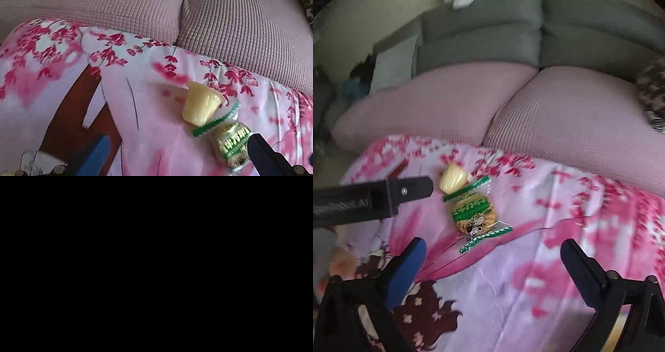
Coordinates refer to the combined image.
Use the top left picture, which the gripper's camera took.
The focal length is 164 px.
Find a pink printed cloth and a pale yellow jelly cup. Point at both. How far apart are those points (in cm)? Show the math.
Pink printed cloth: at (152, 172), depth ≈ 14.6 cm
Pale yellow jelly cup: at (202, 106), depth ≈ 16.3 cm
Gap across the image ≈ 8.2 cm
Depth gap = 16.3 − 14.6 = 1.7 cm
Distance = √(gap across the image² + depth gap²) = √(8.2² + 1.7²) = 8.4 cm
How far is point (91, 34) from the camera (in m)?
0.199
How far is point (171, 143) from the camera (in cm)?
16.3
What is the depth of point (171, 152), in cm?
16.0
